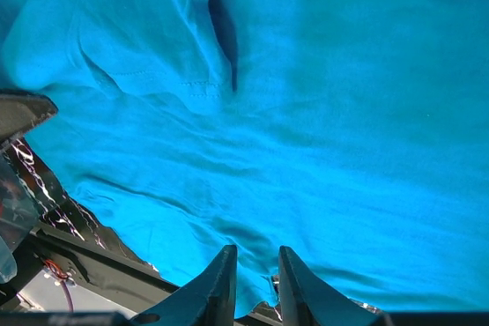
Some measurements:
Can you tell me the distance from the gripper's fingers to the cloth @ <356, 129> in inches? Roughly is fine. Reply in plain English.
The cloth @ <356, 129> is located 3 inches from the end effector's fingertips.
